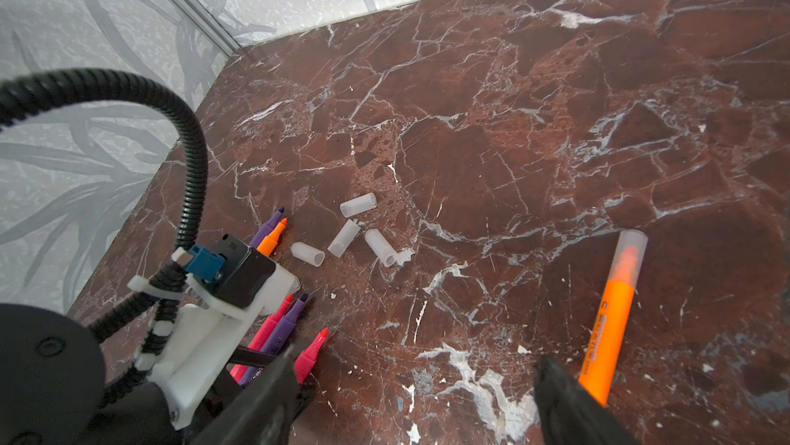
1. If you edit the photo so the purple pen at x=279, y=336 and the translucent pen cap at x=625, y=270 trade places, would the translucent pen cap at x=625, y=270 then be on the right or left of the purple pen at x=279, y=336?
left
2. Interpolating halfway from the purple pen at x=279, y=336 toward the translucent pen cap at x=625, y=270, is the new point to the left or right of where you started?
right
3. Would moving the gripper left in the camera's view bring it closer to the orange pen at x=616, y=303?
no
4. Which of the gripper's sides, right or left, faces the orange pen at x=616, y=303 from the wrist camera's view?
right
